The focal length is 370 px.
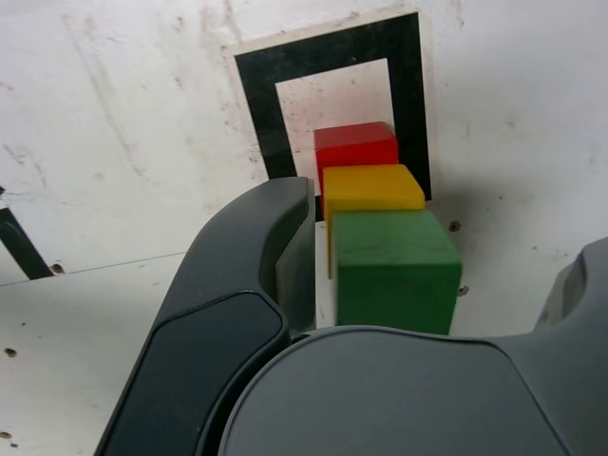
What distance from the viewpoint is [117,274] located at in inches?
10.52

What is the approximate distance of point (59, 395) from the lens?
0.332 metres

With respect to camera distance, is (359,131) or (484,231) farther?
(484,231)

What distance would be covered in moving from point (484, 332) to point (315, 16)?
255mm

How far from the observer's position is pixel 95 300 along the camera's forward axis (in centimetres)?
27.9

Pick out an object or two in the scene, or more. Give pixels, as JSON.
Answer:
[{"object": "green cube", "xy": [393, 270]}]

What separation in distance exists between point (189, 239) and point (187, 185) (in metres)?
0.040

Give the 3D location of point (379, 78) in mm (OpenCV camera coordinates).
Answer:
(43, -82, 202)

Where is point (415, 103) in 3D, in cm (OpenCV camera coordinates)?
(6.4, -7.1, 20.8)

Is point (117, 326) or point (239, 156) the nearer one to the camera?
point (239, 156)

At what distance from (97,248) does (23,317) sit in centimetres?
10.0

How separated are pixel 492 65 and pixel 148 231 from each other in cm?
23.1

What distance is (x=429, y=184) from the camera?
23.1 cm

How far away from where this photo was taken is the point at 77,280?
10.65 inches

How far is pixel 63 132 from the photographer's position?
21.9cm

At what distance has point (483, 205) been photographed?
23.7 centimetres

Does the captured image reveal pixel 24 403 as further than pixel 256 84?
Yes

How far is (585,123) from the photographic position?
0.694 ft
